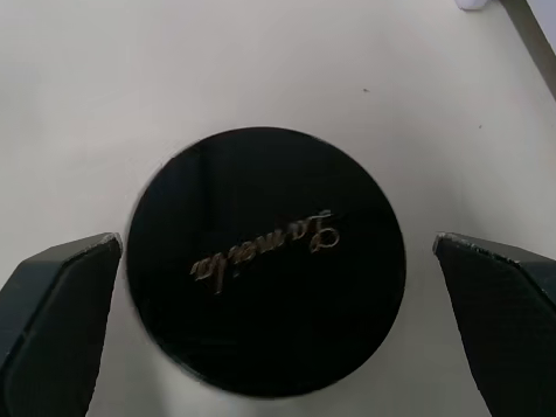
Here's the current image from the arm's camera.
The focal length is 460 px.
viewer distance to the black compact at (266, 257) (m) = 0.09
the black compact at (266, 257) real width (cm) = 5
